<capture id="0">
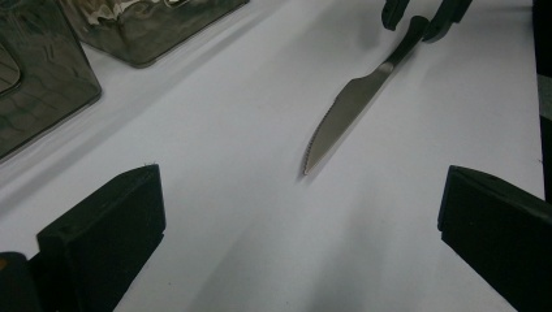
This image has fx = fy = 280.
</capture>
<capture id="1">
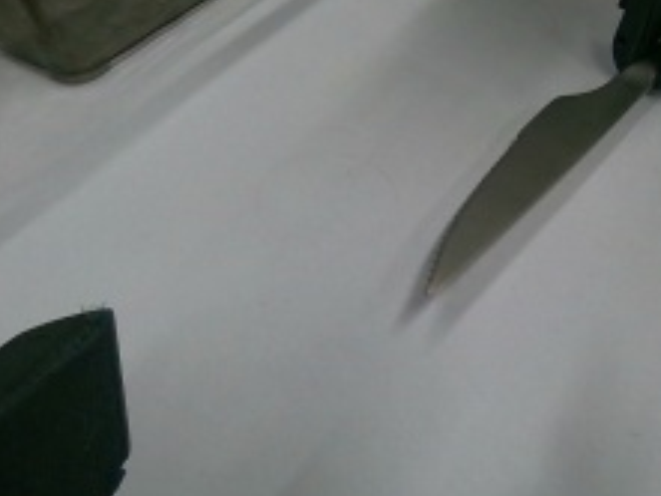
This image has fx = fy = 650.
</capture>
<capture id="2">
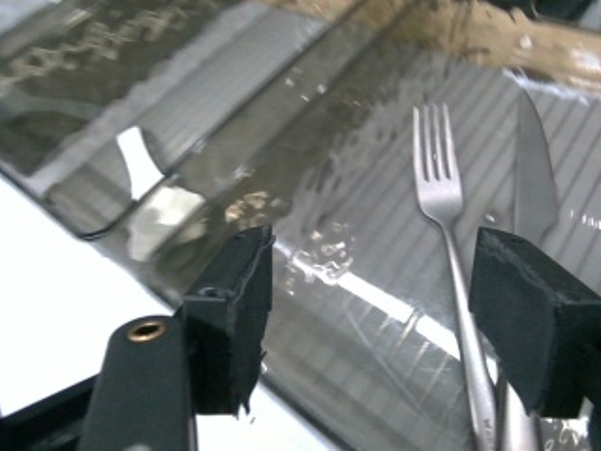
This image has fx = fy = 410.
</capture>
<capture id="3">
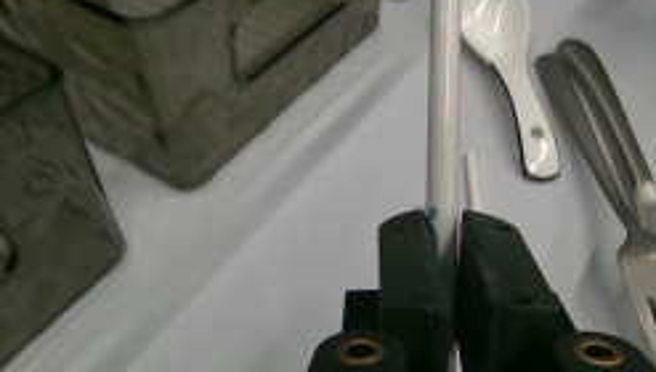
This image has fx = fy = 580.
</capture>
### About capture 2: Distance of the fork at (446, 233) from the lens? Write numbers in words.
twenty centimetres

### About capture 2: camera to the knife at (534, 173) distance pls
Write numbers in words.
twenty-one centimetres

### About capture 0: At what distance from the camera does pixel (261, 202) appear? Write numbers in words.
fifteen centimetres

